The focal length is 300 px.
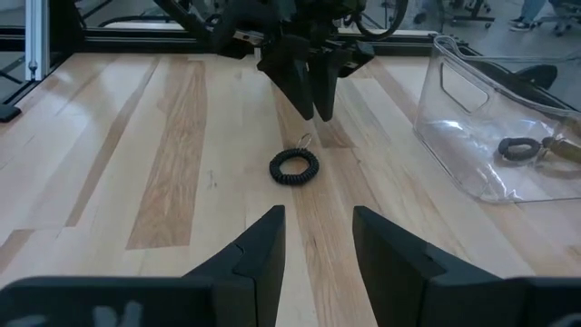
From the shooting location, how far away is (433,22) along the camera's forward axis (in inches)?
123.36

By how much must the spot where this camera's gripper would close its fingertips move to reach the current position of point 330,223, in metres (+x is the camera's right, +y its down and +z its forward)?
(0.021, 0.029, 0.139)

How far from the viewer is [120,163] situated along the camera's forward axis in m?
0.289

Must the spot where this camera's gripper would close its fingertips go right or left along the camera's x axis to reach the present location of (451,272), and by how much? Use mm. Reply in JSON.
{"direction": "right", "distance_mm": 22}

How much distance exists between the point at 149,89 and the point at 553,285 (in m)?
0.454

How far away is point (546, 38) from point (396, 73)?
4.077m

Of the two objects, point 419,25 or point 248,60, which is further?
point 419,25

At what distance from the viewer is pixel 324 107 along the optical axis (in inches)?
12.08

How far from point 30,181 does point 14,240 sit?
69 millimetres

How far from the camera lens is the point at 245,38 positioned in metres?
0.284

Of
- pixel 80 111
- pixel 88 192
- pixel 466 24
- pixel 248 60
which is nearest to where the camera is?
pixel 88 192

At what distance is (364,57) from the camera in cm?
34.5

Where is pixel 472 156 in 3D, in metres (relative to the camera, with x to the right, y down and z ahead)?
(0.175, -0.010, 0.288)

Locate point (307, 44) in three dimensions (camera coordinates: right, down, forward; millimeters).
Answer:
(14, -118, 288)

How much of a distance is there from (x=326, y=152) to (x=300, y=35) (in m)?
0.123

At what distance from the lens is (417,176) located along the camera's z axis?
303 mm

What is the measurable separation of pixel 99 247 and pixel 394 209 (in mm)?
240

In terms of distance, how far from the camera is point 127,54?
499mm

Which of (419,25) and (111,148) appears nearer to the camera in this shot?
(111,148)

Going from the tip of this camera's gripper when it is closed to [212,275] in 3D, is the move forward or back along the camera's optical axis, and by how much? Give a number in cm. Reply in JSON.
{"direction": "back", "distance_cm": 5.1}

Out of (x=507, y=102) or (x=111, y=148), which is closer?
(x=507, y=102)

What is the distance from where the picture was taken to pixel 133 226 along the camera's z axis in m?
0.233

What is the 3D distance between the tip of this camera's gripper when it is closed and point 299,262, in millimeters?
121

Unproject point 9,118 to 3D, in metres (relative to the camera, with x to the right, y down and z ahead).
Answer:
(-0.317, -0.054, 0.328)

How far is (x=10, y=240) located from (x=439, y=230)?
0.335 meters

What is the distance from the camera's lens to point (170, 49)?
513 mm

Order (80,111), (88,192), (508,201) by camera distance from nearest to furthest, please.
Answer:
(88,192), (508,201), (80,111)
